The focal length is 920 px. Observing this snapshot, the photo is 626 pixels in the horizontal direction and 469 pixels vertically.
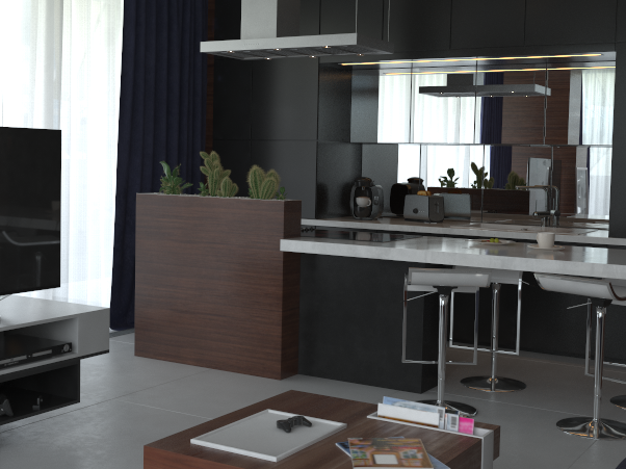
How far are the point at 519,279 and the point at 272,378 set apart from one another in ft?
4.63

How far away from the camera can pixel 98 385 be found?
4762 millimetres

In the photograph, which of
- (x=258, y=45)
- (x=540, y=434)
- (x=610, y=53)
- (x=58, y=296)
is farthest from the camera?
(x=58, y=296)

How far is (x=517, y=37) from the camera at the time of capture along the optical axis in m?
5.71

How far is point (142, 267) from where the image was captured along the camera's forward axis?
17.7 ft

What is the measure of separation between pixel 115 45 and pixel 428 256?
9.63 feet

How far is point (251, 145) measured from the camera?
6811 millimetres

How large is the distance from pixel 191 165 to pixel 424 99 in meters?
1.79

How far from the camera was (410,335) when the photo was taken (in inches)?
186

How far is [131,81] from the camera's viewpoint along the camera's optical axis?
6.23m

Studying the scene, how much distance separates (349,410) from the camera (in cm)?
312

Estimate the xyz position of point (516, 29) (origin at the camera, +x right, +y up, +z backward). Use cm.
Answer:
(127, 128, -571)

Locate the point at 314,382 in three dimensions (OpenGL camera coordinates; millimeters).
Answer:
(9, -787, -4921)

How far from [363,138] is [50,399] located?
355cm

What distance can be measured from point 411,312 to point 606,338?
1.53 m

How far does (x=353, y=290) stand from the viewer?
4.88 m

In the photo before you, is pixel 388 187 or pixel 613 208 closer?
pixel 613 208

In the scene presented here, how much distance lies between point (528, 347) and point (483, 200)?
126cm

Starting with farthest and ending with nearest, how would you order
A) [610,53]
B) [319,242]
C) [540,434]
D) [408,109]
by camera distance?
[408,109] → [610,53] → [319,242] → [540,434]

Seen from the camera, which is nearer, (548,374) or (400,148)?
(548,374)

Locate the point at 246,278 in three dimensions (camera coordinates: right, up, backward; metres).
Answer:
(-0.36, -0.24, -5.02)

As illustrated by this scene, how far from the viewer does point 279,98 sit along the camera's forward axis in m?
6.65

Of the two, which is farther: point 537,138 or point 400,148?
point 400,148
